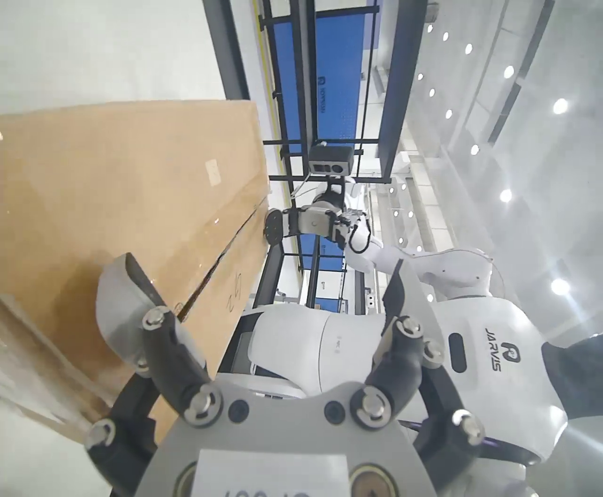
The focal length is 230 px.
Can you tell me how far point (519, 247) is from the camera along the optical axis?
3.83m

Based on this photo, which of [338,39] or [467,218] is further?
[467,218]

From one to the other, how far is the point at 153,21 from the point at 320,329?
2.083ft

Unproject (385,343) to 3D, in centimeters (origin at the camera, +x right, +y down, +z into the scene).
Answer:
(3.4, 3.2, 7.9)

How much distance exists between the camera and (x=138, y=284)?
0.08 meters

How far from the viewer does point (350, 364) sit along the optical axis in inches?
18.91

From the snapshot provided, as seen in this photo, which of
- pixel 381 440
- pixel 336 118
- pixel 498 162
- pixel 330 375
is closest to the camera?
pixel 381 440

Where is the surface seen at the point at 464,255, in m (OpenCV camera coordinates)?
(0.417, 0.008, 0.519)

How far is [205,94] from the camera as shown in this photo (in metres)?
0.45

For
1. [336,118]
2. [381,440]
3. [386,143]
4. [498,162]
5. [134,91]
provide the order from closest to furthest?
[381,440] < [134,91] < [386,143] < [336,118] < [498,162]

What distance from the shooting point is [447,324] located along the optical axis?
424mm

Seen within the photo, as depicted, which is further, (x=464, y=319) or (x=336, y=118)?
(x=336, y=118)

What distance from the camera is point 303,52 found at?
69.6 cm

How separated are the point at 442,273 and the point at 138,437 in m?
0.63

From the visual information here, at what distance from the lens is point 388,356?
0.07 metres

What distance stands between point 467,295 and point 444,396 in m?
0.56

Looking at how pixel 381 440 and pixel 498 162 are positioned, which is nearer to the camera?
pixel 381 440

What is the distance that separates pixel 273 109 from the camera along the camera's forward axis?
276.5 centimetres

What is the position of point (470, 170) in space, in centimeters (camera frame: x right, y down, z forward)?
(417.6, -188.1, 495.9)

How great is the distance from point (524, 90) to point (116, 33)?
6.44m

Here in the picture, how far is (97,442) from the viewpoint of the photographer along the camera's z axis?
0.06 meters

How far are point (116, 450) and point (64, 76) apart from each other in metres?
0.32

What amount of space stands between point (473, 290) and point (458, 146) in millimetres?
6542
